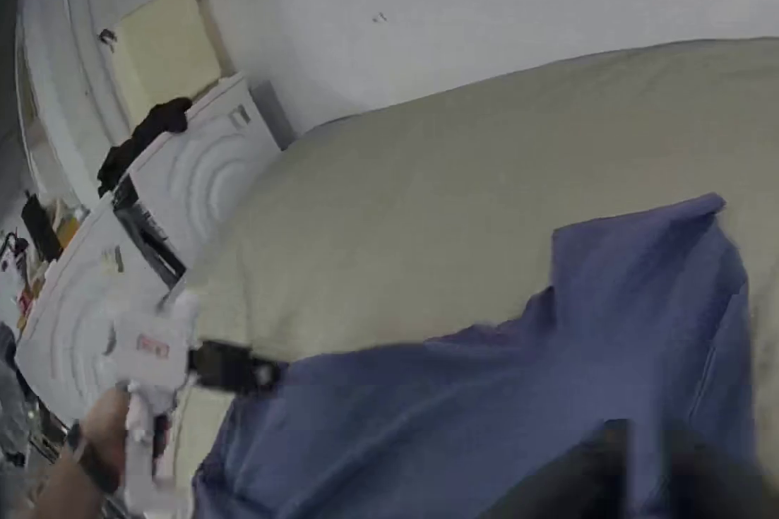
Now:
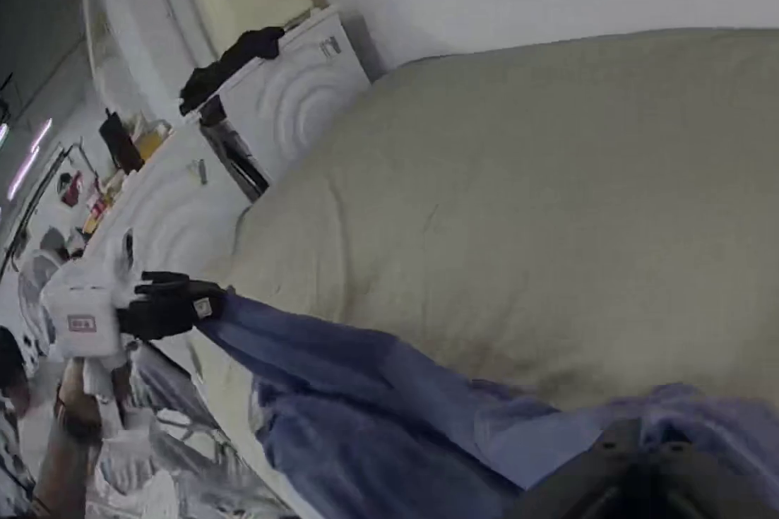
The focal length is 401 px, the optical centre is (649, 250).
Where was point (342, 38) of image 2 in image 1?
[250, 106]
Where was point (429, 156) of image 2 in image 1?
[329, 220]
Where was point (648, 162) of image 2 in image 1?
[565, 192]
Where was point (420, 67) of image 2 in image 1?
[330, 128]
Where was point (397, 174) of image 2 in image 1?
[299, 243]
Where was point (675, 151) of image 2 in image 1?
[595, 175]
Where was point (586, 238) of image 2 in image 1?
[498, 291]
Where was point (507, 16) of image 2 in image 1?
[413, 65]
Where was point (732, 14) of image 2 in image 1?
[645, 33]
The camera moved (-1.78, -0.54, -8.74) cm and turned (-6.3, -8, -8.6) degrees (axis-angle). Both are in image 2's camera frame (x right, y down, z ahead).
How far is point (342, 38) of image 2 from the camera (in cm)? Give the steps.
In image 1: (250, 106)
Lens distortion: too large to triangulate
Depth by eye ≈ 104.4 cm
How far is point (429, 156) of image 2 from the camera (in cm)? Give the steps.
In image 1: (329, 220)
Lens distortion: too large to triangulate
Depth by eye ≈ 65.8 cm
